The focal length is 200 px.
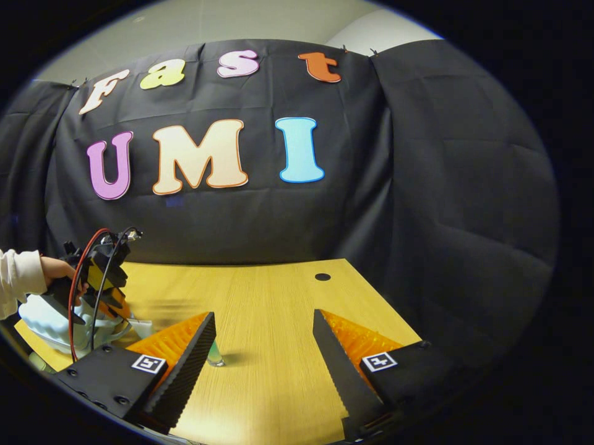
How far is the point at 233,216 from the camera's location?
714 mm

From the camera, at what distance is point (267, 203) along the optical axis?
0.733 metres

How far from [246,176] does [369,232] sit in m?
0.594

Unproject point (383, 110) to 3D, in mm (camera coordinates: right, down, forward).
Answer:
(446, -609, 747)

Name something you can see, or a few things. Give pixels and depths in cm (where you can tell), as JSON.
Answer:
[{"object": "white sleeve", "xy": [8, 281]}, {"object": "suitcase", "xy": [55, 317]}, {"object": "bottle", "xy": [213, 357], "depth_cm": 25.7}]

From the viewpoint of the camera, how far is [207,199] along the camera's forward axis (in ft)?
2.225

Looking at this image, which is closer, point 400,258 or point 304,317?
point 304,317

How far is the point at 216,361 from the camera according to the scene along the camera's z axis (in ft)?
0.863

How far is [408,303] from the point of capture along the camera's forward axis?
30.44 inches

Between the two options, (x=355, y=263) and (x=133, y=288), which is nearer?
(x=133, y=288)

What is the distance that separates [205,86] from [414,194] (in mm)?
1041

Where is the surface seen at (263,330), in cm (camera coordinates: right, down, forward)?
(-6.8, 29.2, 40.1)

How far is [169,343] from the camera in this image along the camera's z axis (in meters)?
0.076

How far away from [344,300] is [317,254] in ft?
1.060

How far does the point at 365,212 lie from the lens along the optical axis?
0.858 meters

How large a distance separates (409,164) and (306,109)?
19.98 inches

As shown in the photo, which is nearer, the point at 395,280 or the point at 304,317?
the point at 304,317

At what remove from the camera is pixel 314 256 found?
83.5 cm
